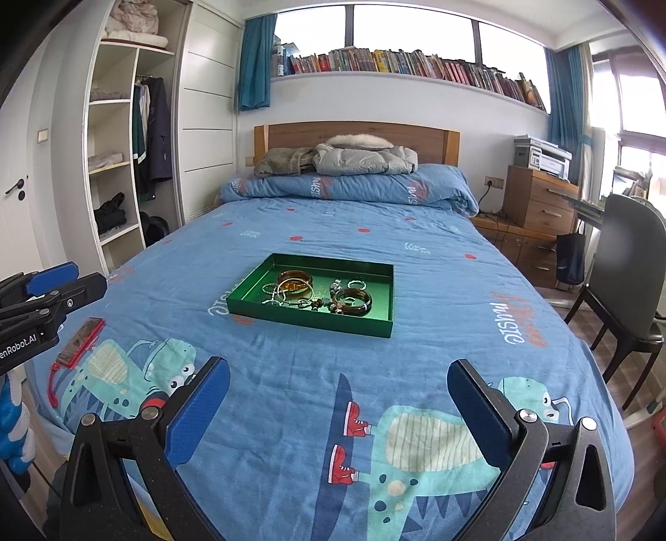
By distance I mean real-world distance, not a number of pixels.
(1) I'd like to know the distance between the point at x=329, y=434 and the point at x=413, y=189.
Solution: ~1.35 m
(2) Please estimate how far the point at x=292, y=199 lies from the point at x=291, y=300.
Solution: ~1.05 m
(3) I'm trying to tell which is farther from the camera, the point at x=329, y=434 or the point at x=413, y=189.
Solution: the point at x=413, y=189
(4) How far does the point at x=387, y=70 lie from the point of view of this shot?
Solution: ~1.40 m
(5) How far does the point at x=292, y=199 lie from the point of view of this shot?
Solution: ~1.40 m
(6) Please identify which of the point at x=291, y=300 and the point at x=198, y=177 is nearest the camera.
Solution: the point at x=291, y=300
